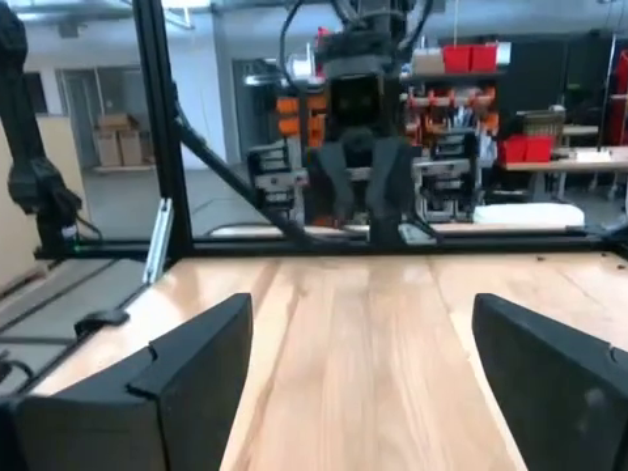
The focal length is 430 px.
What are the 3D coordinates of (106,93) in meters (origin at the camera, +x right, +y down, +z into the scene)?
(-2.457, -1.683, 5.058)

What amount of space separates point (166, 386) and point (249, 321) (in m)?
0.04

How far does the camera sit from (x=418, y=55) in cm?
211.3

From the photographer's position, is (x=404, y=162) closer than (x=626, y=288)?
Yes

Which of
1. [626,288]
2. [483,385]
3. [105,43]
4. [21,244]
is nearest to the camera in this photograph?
[483,385]

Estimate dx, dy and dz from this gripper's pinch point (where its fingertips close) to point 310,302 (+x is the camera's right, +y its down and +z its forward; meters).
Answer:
(-0.016, 0.069, 0.448)

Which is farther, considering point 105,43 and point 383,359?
point 105,43

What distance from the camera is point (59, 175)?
2.486ft

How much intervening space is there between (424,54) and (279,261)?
5.886ft

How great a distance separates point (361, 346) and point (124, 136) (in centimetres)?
543.5

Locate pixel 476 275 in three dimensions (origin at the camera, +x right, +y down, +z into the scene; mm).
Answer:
(237, 58, 612)

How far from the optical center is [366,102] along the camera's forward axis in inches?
13.18

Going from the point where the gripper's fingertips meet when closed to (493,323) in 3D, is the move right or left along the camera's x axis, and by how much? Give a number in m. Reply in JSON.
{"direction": "right", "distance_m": 0.028}

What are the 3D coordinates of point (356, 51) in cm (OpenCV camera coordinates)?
(3.6, -15.5, 35.9)

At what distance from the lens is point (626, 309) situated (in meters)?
0.49

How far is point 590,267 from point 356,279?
34.6 centimetres

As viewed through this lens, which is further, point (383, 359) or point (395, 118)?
point (383, 359)

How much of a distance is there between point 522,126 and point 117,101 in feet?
15.03

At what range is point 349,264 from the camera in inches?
26.79

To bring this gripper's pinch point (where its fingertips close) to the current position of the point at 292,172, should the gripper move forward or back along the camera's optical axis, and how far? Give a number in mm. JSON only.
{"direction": "forward", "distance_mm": 244}

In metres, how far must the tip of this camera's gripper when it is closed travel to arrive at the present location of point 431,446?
0.26

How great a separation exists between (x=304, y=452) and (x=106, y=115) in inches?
222.01

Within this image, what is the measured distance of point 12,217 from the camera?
103.37 inches

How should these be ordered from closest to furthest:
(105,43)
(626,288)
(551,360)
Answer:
(551,360), (626,288), (105,43)

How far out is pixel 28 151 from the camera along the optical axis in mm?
712

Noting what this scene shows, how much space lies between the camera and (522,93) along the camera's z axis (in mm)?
3360

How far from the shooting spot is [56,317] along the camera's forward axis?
7.868 feet
